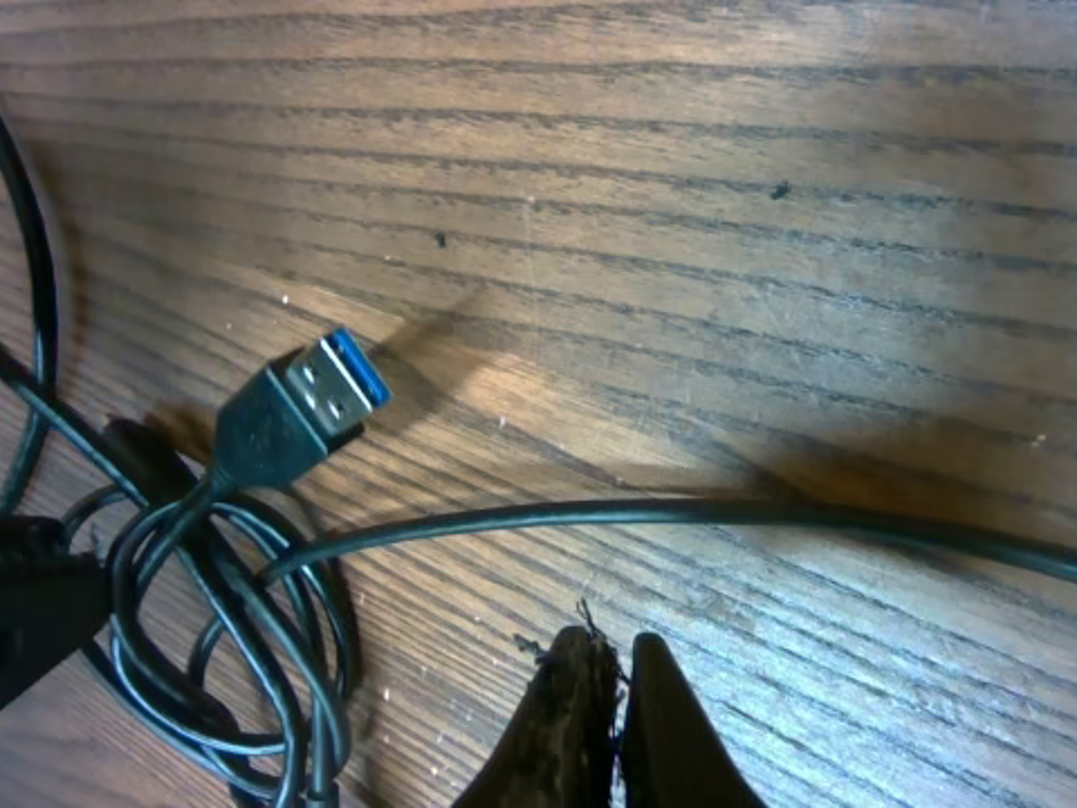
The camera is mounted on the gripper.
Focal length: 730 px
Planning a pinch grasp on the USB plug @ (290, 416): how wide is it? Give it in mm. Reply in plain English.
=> The real-world width of the USB plug @ (290, 416) is close to 16 mm.
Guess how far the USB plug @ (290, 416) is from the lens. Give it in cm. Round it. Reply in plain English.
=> The depth of the USB plug @ (290, 416) is 10 cm.
